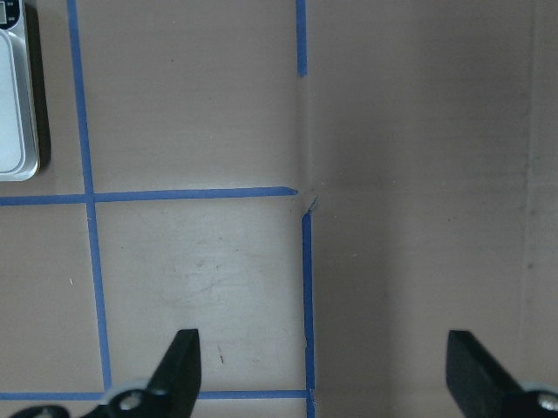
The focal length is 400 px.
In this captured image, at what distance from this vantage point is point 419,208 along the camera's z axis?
1.433 ft

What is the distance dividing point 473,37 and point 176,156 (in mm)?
335

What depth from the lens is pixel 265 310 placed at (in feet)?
1.485

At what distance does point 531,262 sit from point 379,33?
296 millimetres

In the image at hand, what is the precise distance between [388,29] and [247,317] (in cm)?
34.4

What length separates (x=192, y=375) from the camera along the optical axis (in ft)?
0.448

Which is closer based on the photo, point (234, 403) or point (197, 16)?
point (197, 16)

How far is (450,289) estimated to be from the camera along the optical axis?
44.6cm

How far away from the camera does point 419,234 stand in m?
0.440

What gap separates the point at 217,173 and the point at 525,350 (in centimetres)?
39.5

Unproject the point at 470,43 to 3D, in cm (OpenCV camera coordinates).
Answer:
(19.5, -17.3, 41.7)

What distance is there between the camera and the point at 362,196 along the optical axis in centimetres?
43.7

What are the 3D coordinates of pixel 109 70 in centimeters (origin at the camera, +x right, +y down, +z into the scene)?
(-18.2, -14.8, 42.8)

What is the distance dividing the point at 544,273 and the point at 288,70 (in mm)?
356

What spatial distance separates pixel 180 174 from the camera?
43.8 cm

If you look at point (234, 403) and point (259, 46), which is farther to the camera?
point (234, 403)

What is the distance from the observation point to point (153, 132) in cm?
43.4

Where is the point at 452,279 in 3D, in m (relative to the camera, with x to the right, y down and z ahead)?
(0.189, 0.076, 0.444)

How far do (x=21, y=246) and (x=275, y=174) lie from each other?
295 mm

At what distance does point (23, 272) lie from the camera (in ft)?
1.488

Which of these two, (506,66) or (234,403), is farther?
(234,403)
